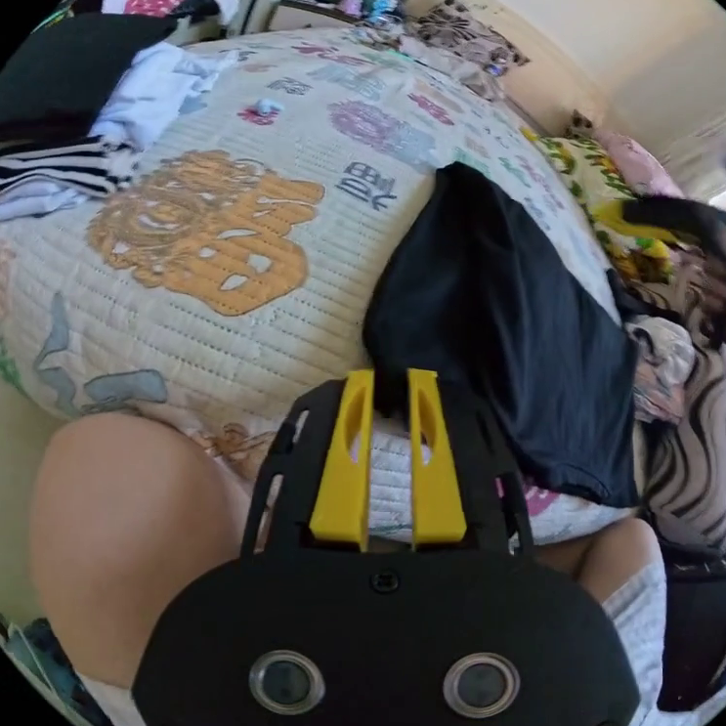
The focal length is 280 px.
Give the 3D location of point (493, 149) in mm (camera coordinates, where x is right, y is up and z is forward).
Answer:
(344, 597, 566)

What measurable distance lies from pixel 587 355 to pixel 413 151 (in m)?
0.458

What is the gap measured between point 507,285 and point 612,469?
1.283 feet

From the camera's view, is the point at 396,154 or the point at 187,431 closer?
the point at 187,431

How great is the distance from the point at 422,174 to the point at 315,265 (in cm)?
25.6

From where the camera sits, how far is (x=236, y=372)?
0.593 feet

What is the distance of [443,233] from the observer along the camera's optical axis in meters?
0.292

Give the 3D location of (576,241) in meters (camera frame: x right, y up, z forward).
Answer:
(0.620, 0.366, 0.609)

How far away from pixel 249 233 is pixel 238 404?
14.7 cm

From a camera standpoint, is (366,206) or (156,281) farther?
(366,206)

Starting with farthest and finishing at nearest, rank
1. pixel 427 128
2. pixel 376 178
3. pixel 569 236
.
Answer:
pixel 569 236 > pixel 427 128 > pixel 376 178

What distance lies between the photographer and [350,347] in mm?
220

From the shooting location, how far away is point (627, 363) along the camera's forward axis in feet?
1.472

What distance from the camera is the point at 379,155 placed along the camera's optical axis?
32.4cm

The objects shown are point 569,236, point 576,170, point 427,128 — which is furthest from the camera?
point 576,170

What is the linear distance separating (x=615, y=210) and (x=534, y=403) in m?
1.281

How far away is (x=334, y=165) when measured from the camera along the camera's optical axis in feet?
0.936

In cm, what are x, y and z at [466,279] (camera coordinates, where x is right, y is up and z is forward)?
(11.0, 9.0, 27.5)

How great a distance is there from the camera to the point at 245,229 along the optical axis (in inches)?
8.53

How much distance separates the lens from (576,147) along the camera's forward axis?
96.9 centimetres

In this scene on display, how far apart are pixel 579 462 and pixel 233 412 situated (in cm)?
42.4

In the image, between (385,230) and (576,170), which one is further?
(576,170)

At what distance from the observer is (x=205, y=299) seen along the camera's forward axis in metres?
0.181
